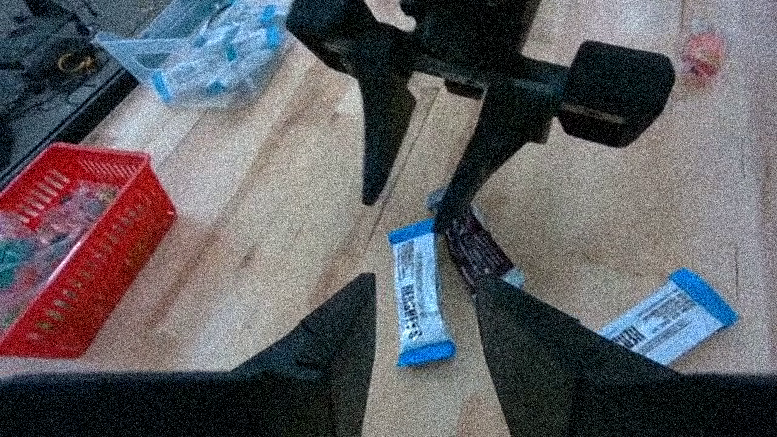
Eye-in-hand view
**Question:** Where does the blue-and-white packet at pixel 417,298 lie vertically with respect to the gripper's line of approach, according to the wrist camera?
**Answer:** Down: 6.1 centimetres.

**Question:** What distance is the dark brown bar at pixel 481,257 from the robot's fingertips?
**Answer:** 12.8 centimetres.

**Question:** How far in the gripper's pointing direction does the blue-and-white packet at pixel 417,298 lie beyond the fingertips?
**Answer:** 9.8 centimetres.

